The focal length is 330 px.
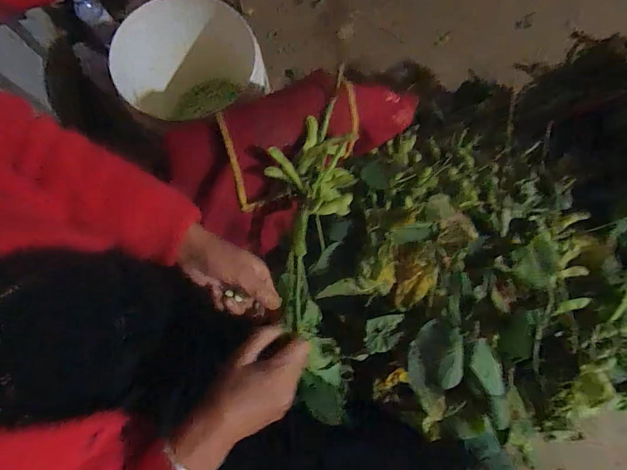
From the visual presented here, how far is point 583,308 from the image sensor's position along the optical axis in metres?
0.428

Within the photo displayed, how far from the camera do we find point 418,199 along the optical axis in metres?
0.443

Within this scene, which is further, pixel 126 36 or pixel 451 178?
pixel 126 36

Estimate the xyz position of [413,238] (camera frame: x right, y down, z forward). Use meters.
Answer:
(0.128, 0.004, 0.428)

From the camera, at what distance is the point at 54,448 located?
0.699 ft

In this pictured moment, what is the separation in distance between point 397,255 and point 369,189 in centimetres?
9.8

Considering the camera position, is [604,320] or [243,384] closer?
[243,384]

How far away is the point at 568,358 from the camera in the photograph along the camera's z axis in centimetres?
41.6

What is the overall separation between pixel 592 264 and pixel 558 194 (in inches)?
3.93

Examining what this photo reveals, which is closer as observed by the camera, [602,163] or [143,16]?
[602,163]

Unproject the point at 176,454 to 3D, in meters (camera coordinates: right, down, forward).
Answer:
(-0.114, 0.183, 0.278)

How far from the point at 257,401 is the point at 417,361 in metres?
0.190

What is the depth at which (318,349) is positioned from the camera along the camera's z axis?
40.5 cm

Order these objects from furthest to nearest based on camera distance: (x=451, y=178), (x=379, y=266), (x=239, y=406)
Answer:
1. (x=451, y=178)
2. (x=379, y=266)
3. (x=239, y=406)

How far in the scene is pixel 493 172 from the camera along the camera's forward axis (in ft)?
1.496

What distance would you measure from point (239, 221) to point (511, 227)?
1.135 feet

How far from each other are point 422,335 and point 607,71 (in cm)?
49.3

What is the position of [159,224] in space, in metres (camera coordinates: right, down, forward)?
(-0.162, -0.011, 0.351)

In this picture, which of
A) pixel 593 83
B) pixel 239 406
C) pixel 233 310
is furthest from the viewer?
pixel 593 83

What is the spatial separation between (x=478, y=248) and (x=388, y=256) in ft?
0.380

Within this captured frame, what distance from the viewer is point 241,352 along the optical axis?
1.064 feet

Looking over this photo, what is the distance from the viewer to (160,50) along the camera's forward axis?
68.2 centimetres

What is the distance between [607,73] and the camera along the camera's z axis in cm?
49.7
